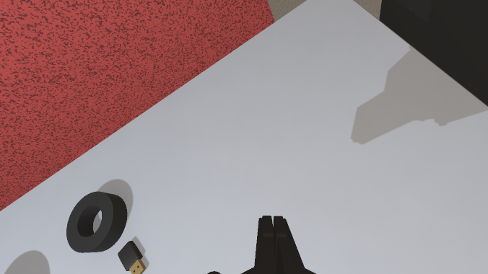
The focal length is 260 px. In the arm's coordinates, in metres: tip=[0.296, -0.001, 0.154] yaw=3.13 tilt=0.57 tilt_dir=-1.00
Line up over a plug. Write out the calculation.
Plug: at (132, 259)
Spot straight below the gripper: (303, 238)
Gap right in the picture ≈ -0.166 m
Gap up in the picture ≈ -0.023 m
Picture right, in the arm's axes = (cos(yaw), sin(yaw)) = (cos(3.13), sin(3.13)) = (-1.000, 0.012)
Picture up, in the arm's axes = (-sin(yaw), cos(yaw)) = (-0.012, -1.000)
Move = gap right × picture right + gap up × picture up = -0.166 × (-1.000, 0.012) + (-0.023) × (-0.012, -1.000) = (0.166, 0.021) m
Target = tip + move = (0.296, -0.001) + (0.166, 0.021) = (0.462, 0.020) m
Distance to move = √(0.166² + 0.021²) = 0.167 m
Lined up to begin with (within 0.02 m)? 0.167 ≥ 0.02, so no
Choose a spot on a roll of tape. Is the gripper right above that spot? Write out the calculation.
Roll of tape: at (86, 218)
Spot straight below the gripper: (303, 238)
Gap right in the picture ≈ -0.235 m
Gap up in the picture ≈ 0.014 m
Picture right, in the arm's axes = (cos(yaw), sin(yaw)) = (cos(3.13), sin(3.13)) = (-1.000, 0.012)
Picture up, in the arm's axes = (-sin(yaw), cos(yaw)) = (-0.012, -1.000)
Move = gap right × picture right + gap up × picture up = -0.235 × (-1.000, 0.012) + 0.014 × (-0.012, -1.000) = (0.235, -0.017) m
Target = tip + move = (0.296, -0.001) + (0.235, -0.017) = (0.531, -0.018) m
Distance to move = √(0.235² + (-0.017)²) = 0.236 m
Lined up (within 0.02 m)? 0.236 ≥ 0.02, so no
